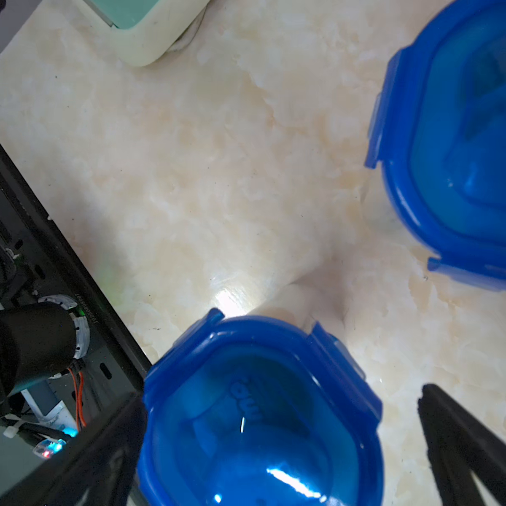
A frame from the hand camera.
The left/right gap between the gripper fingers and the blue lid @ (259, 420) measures 0.8 centimeters left.
